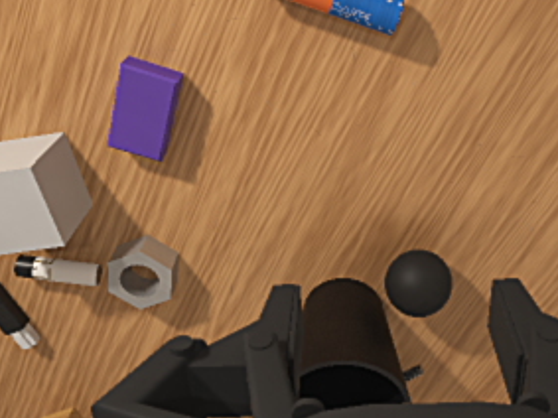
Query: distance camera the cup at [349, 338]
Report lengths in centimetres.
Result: Its depth is about 36.7 cm.
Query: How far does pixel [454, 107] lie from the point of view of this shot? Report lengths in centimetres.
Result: It's about 37.2 cm away.
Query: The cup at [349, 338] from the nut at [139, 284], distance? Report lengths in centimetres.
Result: I get 15.0 cm.
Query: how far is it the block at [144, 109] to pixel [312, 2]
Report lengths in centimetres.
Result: About 10.9 cm apart.
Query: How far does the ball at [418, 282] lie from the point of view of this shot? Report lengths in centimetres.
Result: 38.5 cm, roughly.
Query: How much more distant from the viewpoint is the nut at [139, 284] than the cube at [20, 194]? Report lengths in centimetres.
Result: I'd say 7.2 cm.
